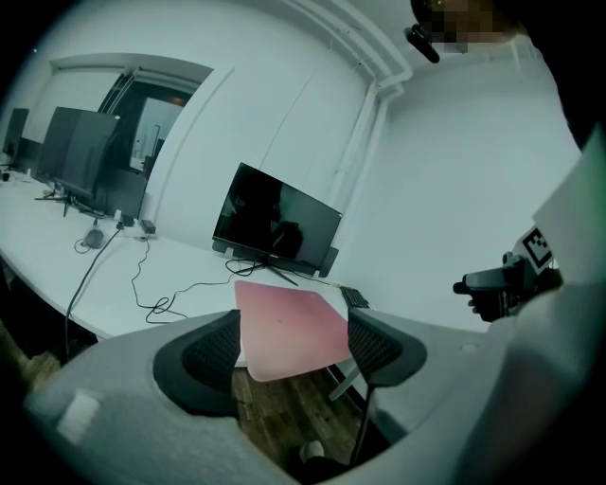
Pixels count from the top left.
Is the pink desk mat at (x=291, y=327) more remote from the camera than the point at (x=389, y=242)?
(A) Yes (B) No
(B)
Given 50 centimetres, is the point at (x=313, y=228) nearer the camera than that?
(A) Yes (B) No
(B)
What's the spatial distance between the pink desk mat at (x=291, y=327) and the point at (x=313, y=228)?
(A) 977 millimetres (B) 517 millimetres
(B)
